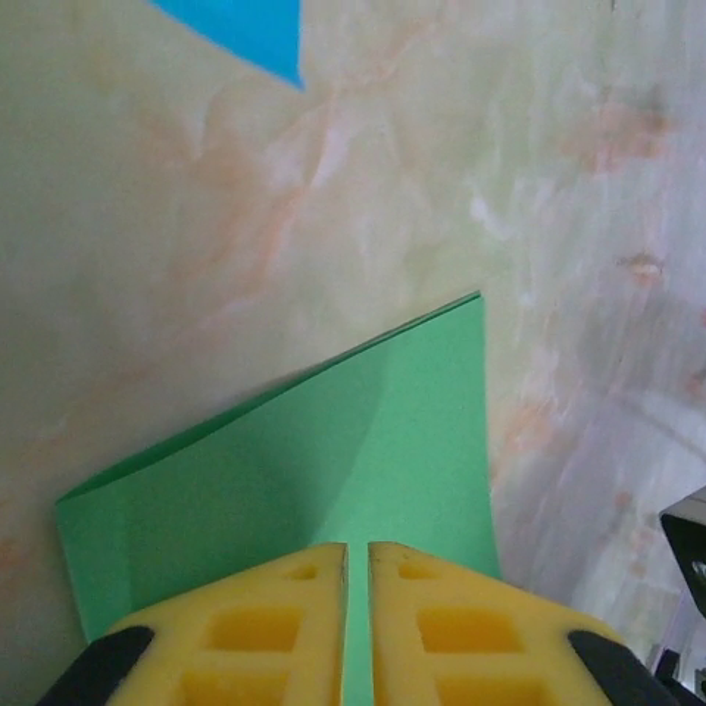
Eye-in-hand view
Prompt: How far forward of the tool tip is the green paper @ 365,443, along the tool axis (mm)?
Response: 16 millimetres

